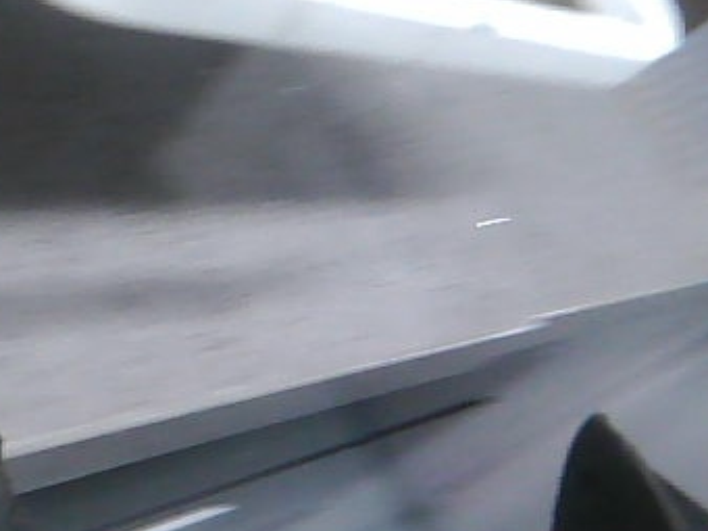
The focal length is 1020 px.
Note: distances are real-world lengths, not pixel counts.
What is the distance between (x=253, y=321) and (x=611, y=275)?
21.6cm

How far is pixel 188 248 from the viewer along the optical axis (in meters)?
0.315

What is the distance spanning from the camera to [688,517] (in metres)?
0.091

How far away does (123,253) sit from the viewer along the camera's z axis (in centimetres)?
29.7

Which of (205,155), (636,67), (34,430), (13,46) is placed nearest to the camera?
(636,67)

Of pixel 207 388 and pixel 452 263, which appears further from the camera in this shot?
pixel 452 263

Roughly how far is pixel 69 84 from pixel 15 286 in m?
0.082

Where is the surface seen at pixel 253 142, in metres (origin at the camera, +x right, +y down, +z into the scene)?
(-0.036, -0.044, 0.363)

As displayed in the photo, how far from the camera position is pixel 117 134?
32.2 cm

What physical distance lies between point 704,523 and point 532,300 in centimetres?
33.2

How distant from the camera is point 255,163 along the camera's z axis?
35.7 cm

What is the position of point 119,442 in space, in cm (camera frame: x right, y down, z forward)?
(-6.4, 4.8, 27.6)

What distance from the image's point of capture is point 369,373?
346 millimetres

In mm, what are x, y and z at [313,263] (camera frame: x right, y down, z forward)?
(-14, -1, 348)

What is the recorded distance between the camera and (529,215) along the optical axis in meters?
0.456

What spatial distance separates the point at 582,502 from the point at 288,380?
0.685ft

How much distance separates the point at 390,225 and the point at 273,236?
6.1 cm

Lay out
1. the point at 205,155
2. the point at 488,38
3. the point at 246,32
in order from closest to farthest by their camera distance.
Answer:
the point at 246,32 → the point at 488,38 → the point at 205,155

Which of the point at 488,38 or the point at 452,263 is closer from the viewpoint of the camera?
the point at 488,38

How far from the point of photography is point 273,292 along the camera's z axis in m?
0.329

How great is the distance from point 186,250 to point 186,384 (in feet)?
0.154

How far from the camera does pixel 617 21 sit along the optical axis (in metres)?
0.231
